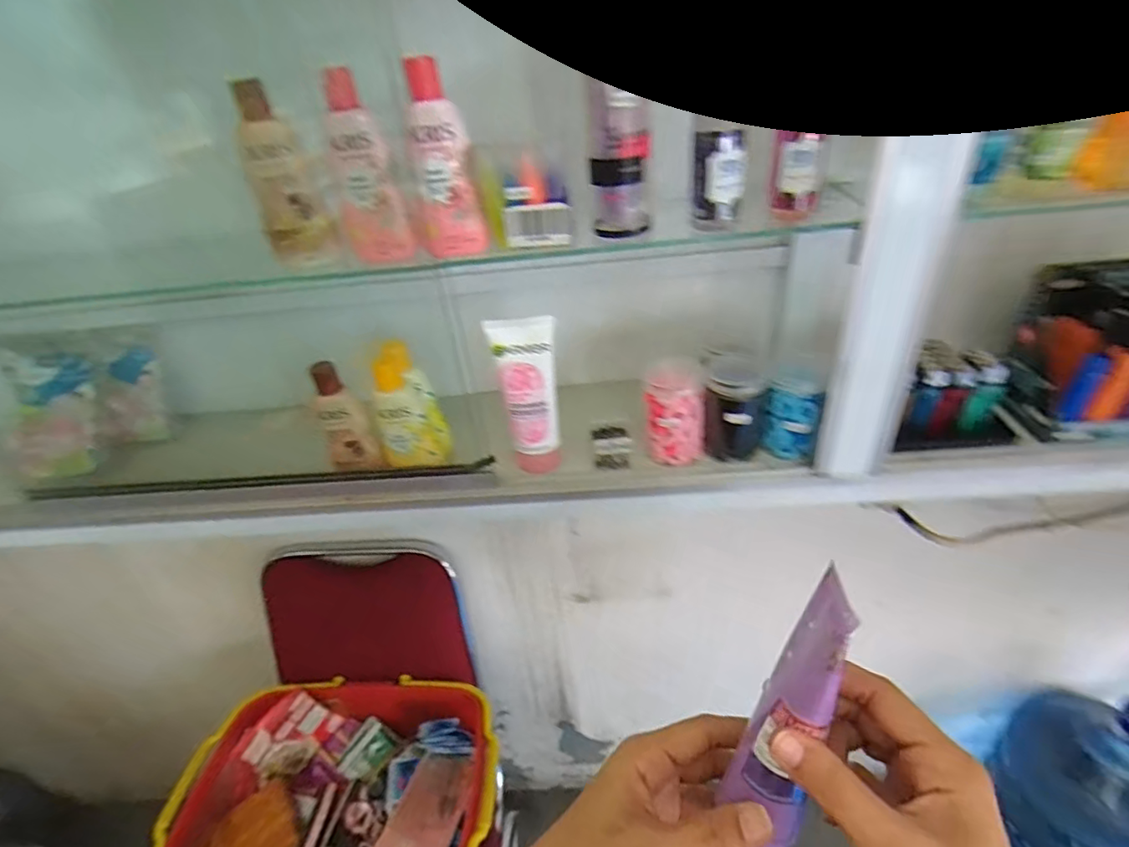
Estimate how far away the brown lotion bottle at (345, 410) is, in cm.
49.9
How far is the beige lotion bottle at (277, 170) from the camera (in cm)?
41.4
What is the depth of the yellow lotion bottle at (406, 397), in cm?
50.7
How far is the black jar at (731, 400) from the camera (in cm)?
50.8
